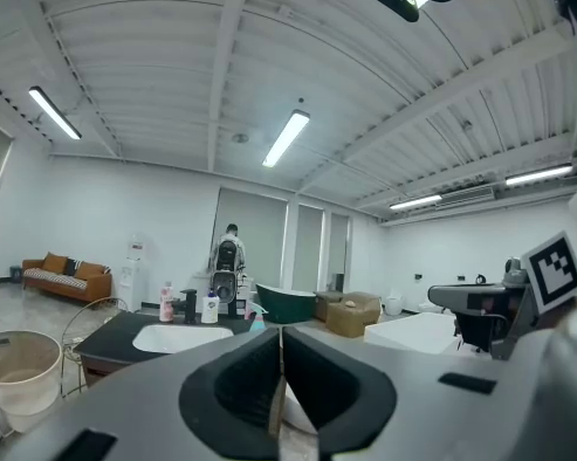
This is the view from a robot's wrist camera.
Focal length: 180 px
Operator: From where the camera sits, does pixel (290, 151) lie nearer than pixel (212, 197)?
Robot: Yes.
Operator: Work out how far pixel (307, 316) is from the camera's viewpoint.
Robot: The depth is 3.27 m.
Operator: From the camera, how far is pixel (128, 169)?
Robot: About 2.58 m from the camera.
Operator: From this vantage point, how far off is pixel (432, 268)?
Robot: The depth is 3.77 m.
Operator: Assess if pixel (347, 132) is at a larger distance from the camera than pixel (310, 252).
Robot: No.
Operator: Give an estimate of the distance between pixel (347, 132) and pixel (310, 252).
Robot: Approximately 2.71 m.
